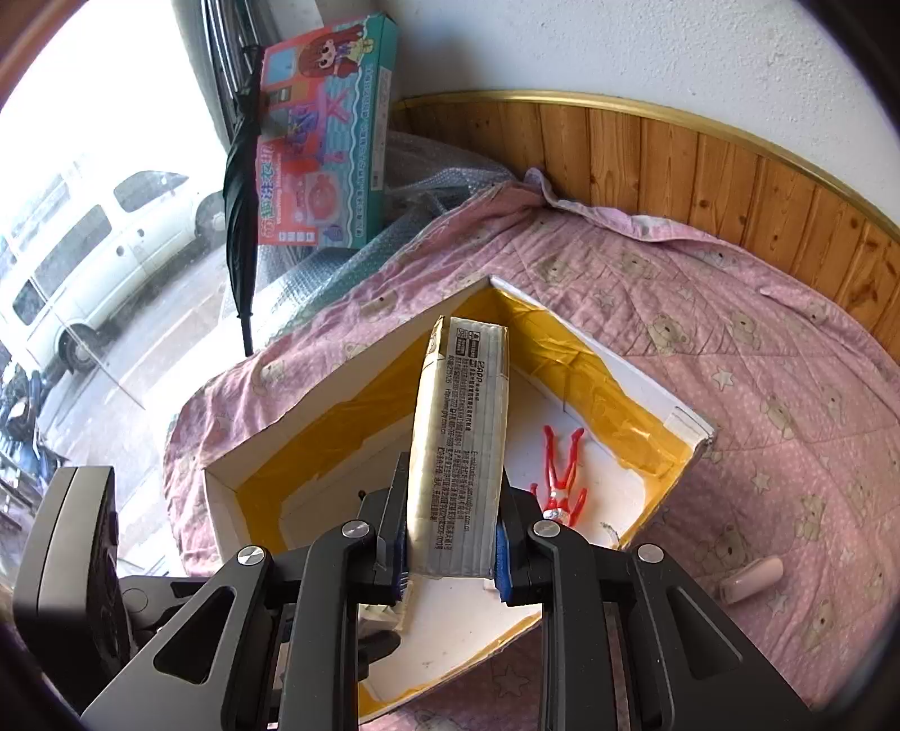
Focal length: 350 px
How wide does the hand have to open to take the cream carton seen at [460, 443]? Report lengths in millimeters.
25 mm

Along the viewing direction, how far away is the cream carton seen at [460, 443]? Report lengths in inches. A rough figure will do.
4 in

